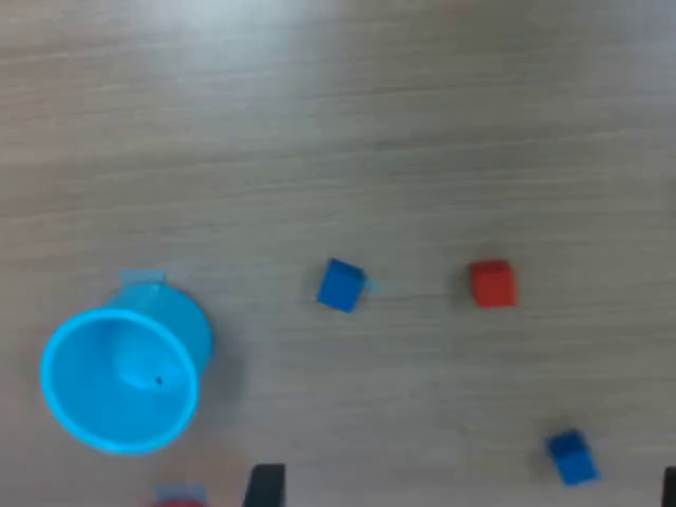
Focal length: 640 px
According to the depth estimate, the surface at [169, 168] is forty-five centimetres from the camera.
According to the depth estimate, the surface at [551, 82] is forty-two centimetres from the camera.
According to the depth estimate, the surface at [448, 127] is forty-three centimetres from the camera.
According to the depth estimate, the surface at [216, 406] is forty-nine centimetres from the camera.
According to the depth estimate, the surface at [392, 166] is forty-four centimetres from the camera.
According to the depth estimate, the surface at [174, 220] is forty-six centimetres from the camera.
